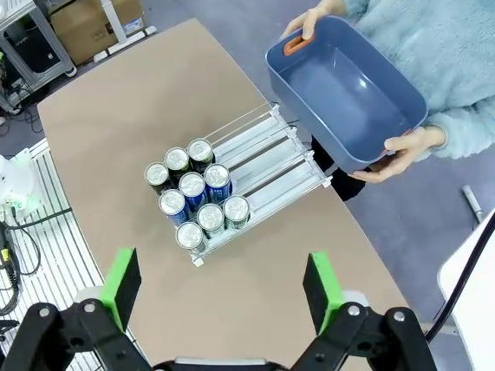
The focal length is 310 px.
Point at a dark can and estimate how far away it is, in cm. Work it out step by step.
Pixel: (216, 175)
Endpoints: (206, 185), (230, 180)
Span in pixels = √((230 - 206)² + (185 - 180)²) = 25 px
Real span ≈ 4.8 cm
Distance from the camera = focal length × real span / span in pixels = 310 × 4.8 / 25 = 59.5 cm
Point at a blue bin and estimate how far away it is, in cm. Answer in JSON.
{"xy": [348, 94], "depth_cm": 58.1}
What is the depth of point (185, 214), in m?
0.632
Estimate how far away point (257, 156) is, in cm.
77.5
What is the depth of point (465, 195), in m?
1.567
